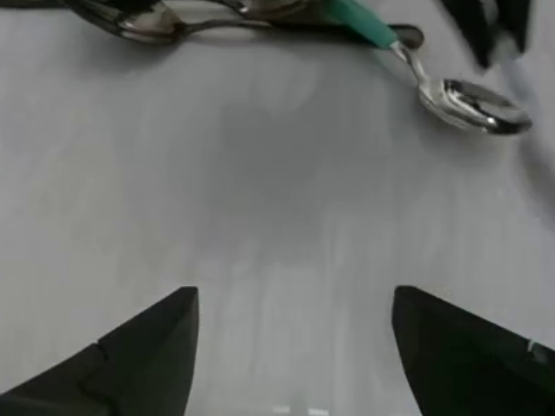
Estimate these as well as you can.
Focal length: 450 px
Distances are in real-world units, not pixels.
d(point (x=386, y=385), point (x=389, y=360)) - 0.9 centimeters
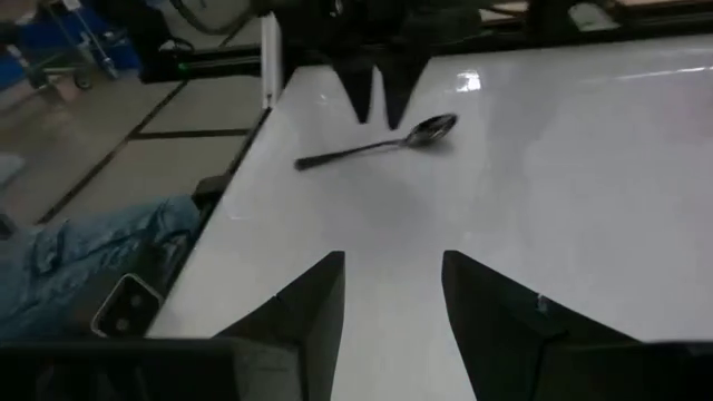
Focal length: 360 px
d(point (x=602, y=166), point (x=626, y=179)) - 2.2 centimeters
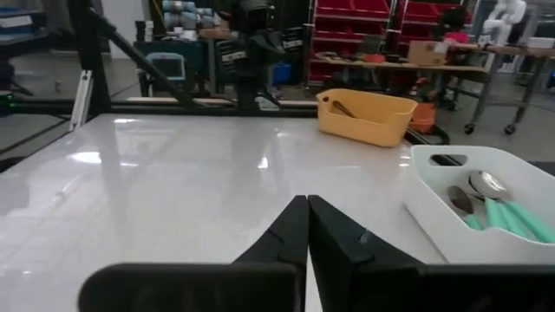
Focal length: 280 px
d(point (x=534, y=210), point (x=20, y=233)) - 58.1 centimeters
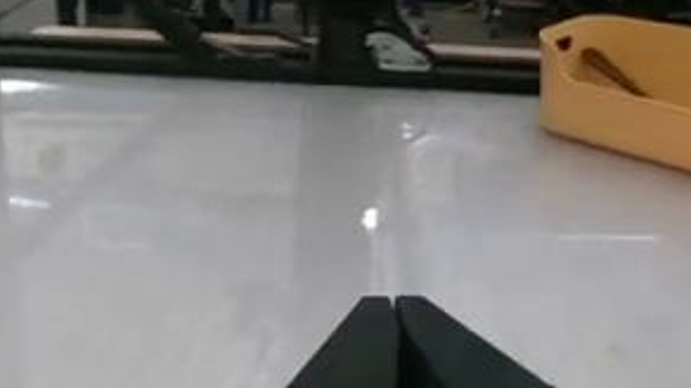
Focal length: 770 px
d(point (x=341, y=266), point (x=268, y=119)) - 23.8 centimeters
